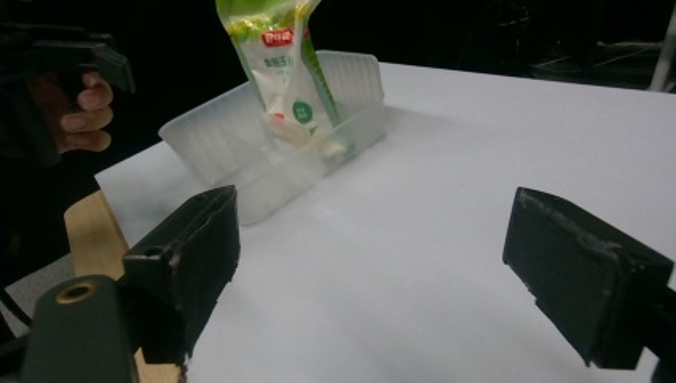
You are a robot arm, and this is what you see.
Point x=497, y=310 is 0in above the table.
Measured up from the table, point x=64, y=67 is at 7in.
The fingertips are 6in off the table.
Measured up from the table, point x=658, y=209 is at 0in.
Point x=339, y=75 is 3in above the table.
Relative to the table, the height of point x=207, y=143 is 2in.
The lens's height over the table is 9in.
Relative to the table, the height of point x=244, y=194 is 2in.
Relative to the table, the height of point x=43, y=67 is 8in.
